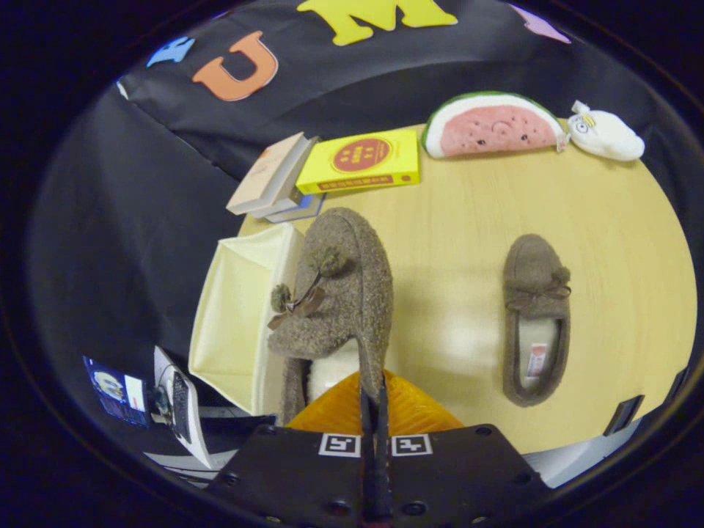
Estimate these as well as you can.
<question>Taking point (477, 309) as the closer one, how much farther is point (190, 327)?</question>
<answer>Something like 583 mm.</answer>
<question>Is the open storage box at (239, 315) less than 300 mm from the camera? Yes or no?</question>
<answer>no</answer>
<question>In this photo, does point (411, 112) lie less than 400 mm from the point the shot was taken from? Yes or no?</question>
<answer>no</answer>
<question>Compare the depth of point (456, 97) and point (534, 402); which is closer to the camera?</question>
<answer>Point (534, 402) is nearer the lens.</answer>
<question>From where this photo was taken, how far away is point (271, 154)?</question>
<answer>Maybe 587 mm.</answer>
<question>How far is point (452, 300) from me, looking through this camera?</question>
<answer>Roughly 307 mm.</answer>
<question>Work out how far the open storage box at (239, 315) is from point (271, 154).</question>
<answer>Looks like 504 mm.</answer>
